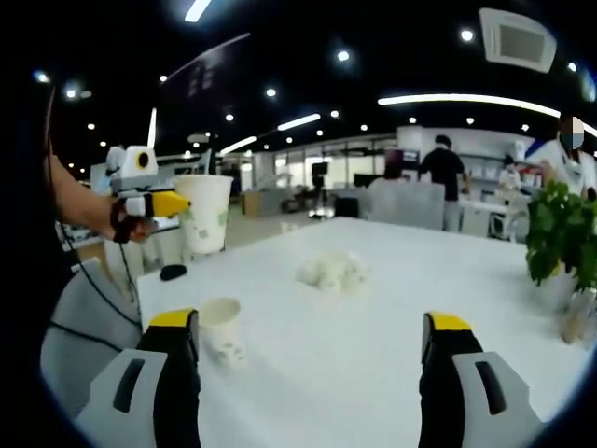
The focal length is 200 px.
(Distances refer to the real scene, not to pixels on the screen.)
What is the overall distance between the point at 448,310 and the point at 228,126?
5.577m

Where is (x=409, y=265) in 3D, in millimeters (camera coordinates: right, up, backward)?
(319, -120, -551)

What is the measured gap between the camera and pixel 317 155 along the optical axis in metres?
5.875

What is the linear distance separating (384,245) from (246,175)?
5.789m

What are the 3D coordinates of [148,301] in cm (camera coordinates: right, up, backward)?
(-41.0, -19.0, -36.0)

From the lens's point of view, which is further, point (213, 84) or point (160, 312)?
point (213, 84)

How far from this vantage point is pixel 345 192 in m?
4.861

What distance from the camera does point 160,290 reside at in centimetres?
41.8

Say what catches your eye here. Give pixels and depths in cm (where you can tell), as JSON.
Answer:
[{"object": "plant", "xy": [562, 233]}, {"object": "table", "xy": [373, 327], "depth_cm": 31.4}, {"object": "crumpled white wad", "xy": [333, 271], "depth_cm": 42.5}]

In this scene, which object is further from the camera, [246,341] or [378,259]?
[378,259]

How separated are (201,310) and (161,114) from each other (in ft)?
15.149

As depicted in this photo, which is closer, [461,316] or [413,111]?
[461,316]

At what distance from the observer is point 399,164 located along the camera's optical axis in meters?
2.709

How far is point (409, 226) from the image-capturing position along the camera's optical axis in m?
1.032

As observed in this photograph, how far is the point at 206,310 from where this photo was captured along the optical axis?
0.238 metres

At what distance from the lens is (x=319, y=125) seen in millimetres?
5415

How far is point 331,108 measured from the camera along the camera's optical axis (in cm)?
396.3

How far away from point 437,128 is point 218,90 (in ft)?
16.225
